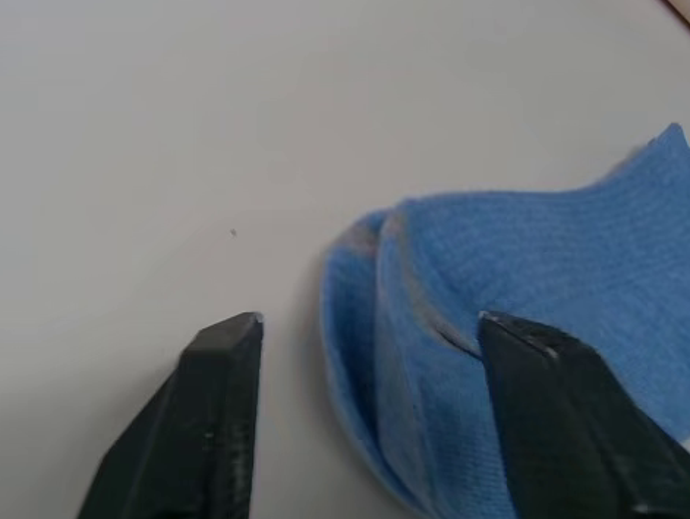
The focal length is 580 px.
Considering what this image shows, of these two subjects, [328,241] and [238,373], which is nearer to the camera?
[238,373]

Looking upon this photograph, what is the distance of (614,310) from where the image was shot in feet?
0.503

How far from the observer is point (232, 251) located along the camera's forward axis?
0.132 m

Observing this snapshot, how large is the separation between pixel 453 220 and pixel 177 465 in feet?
0.322

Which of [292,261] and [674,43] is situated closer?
[292,261]

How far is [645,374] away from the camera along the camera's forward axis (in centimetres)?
14.7

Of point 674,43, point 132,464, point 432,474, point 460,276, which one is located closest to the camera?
point 132,464

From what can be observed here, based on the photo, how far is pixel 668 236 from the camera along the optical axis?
18.0 cm

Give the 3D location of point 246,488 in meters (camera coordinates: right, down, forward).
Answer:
(-0.013, 0.031, 0.077)

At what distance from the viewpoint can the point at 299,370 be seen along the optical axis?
0.392ft

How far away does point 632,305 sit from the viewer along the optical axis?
0.157 m

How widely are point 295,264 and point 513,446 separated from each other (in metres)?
0.072

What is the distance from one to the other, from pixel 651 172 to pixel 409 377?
0.136 meters

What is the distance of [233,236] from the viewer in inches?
5.32

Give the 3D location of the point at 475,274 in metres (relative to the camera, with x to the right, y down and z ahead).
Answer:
(0.030, 0.004, 0.135)

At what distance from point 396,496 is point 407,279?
4.4cm

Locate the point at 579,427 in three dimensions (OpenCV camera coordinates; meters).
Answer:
(0.026, 0.019, 0.065)

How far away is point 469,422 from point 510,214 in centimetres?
6.3

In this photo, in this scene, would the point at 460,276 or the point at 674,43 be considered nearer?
the point at 460,276

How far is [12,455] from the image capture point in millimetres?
93

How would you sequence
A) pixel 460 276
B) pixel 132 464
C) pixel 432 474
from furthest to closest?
pixel 460 276 > pixel 432 474 > pixel 132 464

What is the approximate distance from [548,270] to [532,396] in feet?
0.250

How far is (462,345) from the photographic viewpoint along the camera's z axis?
11.8 cm
